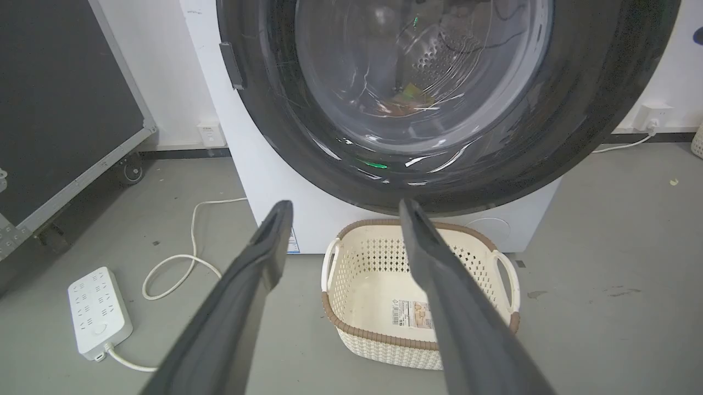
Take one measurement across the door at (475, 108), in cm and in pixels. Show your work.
Physical span ≈ 51.4 cm
Edges: (246, 108), (630, 108)
Span in the image = 630 − 246 = 384 px
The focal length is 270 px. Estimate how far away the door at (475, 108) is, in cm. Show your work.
Depth = focal length × physical span ÷ span in the image = 270 × 51.4 ÷ 384 = 36.1 cm
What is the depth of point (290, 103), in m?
0.407
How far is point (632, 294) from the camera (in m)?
0.541
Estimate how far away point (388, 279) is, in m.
0.615
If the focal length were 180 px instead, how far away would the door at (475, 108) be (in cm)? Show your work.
Depth = focal length × physical span ÷ span in the image = 180 × 51.4 ÷ 384 = 24.1 cm
